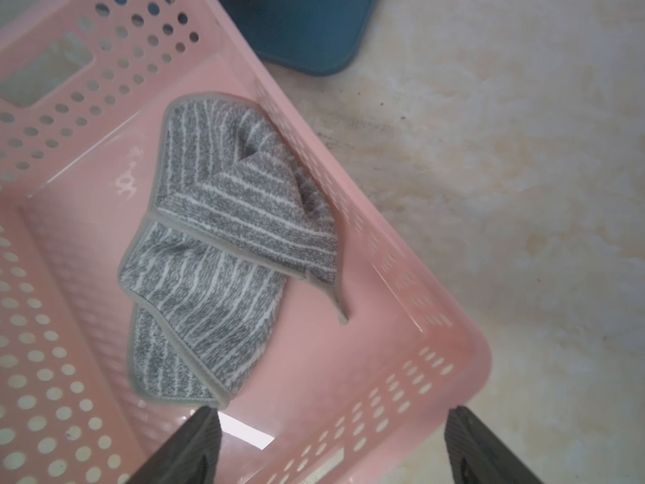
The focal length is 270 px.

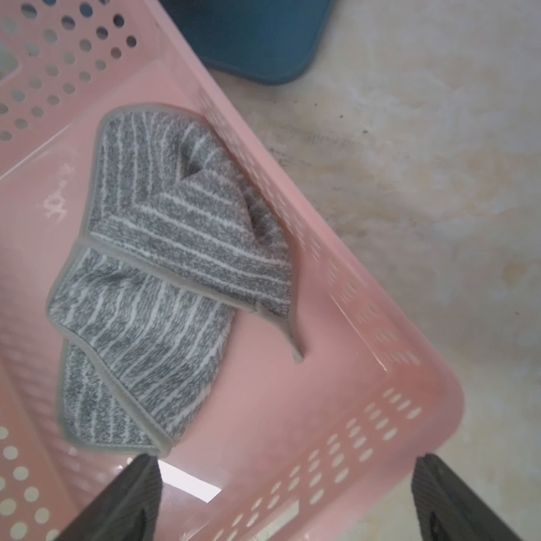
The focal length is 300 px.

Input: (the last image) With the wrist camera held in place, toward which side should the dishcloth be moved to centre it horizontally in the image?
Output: Right
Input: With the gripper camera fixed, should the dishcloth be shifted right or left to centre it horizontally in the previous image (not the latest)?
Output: Right
